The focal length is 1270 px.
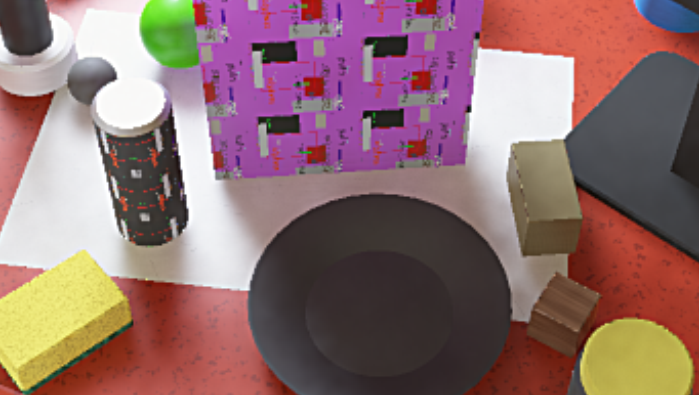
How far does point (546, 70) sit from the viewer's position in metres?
1.050

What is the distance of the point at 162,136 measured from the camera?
0.852 metres

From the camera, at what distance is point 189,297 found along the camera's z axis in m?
0.915

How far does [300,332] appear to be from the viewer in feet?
2.918

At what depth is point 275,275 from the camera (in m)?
0.908

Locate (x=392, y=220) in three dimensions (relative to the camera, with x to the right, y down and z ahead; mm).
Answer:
(32, 16, 940)

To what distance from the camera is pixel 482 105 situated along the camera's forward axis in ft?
3.366

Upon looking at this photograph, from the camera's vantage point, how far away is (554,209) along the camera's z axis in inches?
35.70

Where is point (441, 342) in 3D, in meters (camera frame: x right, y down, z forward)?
(0.064, 0.101, 0.887)

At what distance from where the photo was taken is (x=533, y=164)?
932mm

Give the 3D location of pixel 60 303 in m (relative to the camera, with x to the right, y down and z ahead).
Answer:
(-0.195, 0.072, 0.872)

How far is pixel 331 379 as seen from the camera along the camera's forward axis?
86.3 centimetres
